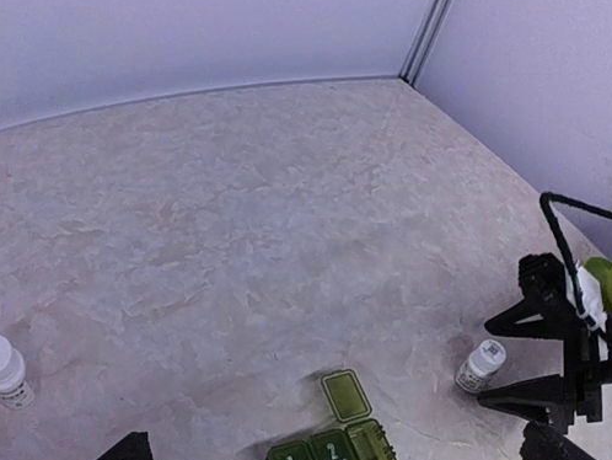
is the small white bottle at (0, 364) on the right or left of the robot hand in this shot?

Left

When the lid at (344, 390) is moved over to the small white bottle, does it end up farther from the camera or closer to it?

Closer

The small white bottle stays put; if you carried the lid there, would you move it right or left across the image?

Left

